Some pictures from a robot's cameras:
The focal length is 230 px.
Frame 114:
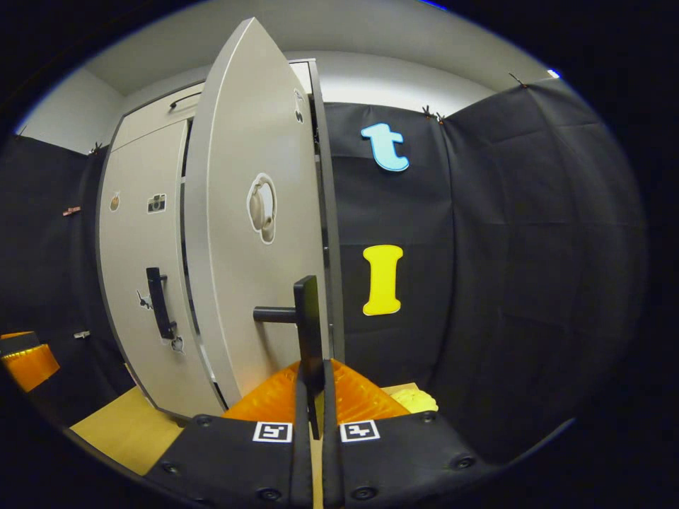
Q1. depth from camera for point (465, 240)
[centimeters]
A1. about 25.5 centimetres

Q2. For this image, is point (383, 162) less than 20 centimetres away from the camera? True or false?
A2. false

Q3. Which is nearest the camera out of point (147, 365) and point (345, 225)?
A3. point (147, 365)

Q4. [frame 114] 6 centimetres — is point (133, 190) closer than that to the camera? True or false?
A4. false

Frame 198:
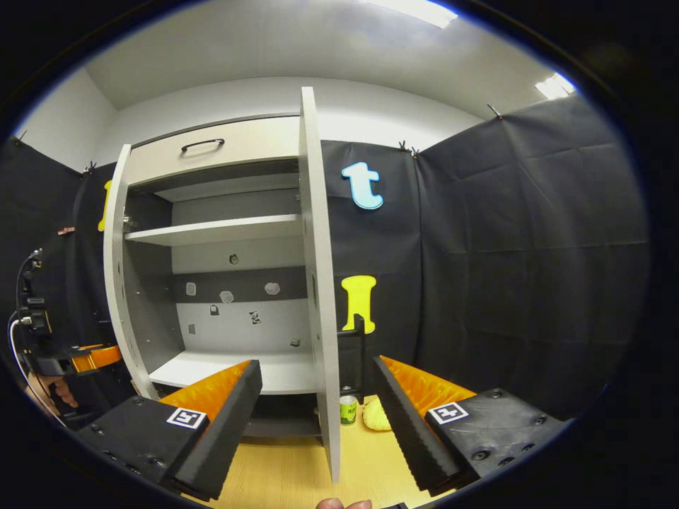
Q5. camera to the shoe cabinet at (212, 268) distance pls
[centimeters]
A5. about 19.3 centimetres

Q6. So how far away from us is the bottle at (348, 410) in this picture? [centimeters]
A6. about 16.1 centimetres

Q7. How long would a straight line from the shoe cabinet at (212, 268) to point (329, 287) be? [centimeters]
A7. about 18.1 centimetres

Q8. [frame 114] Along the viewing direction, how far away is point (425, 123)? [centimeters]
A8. about 28.0 centimetres

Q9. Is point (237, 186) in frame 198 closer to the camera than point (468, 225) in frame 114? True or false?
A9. true

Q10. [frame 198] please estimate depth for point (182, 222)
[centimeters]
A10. about 18.7 centimetres

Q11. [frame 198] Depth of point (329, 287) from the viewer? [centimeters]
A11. about 5.7 centimetres

